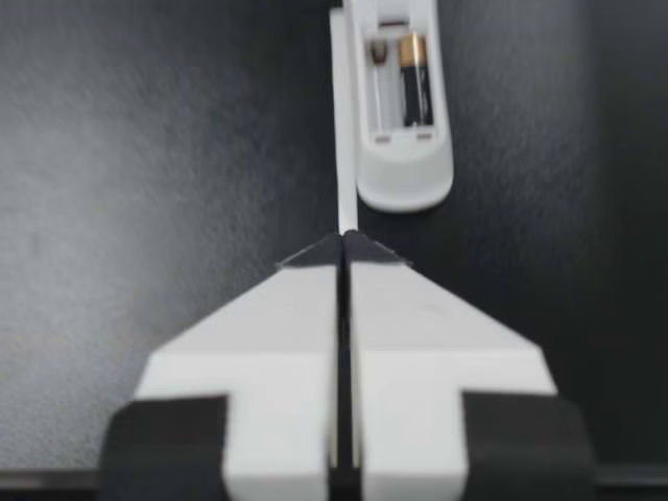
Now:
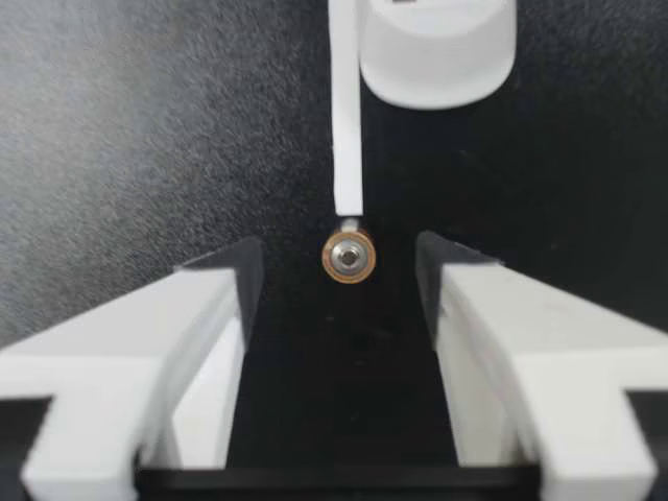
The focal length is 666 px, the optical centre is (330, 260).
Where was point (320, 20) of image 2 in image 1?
[331, 161]
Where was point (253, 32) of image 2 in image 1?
[288, 169]
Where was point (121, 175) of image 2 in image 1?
[198, 257]
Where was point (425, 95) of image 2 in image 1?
[398, 201]
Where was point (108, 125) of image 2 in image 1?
[191, 226]
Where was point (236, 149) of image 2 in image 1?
[275, 240]
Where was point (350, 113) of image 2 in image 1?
[350, 216]
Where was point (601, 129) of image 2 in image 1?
[515, 224]
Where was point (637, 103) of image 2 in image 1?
[536, 208]
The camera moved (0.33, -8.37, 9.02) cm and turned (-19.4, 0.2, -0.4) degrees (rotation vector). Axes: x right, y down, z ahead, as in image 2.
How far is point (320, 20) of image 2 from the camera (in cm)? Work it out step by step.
Match in image 1: (331, 161)
Lens distortion: small
With the camera's turn undone = (331, 161) rotated by (19.4, -0.2, 0.4) degrees = (330, -92)
Disparity in y = -92 − 20 = -112 px
Pixels from centre = -92 − 260 = -352 px
Depth = (focal length × move down − pixels from centre × move ahead) / disparity = (666 × (-8.37) − (-352) × 9.02) / (-112) = (-5574.42 − (-3175.04)) / (-112) = -2399.38 / (-112) = 21.4 cm
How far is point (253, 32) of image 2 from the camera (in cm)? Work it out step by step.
Match in image 1: (288, 169)
Lens distortion: small
With the camera's turn undone = (288, 169) rotated by (19.4, -0.2, 0.4) degrees = (282, -82)
Disparity in y = -82 − 32 = -114 px
Pixels from centre = -82 − 260 = -342 px
Depth = (focal length × move down − pixels from centre × move ahead) / disparity = (666 × (-8.37) − (-342) × 9.02) / (-114) = (-5574.42 − (-3084.84)) / (-114) = -2489.58 / (-114) = 21.8 cm
